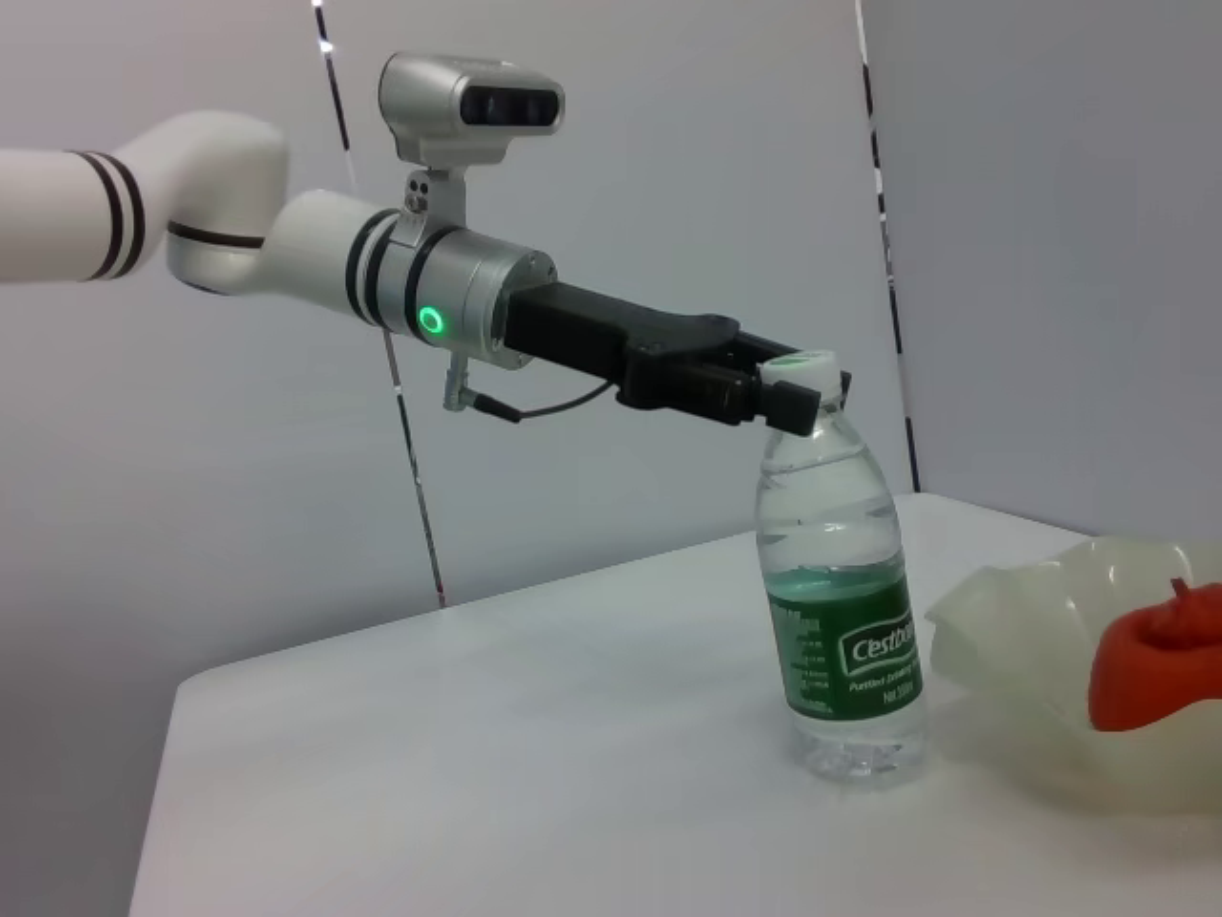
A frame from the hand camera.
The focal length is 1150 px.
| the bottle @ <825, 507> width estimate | 6.0 cm |
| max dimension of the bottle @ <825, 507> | 18.7 cm |
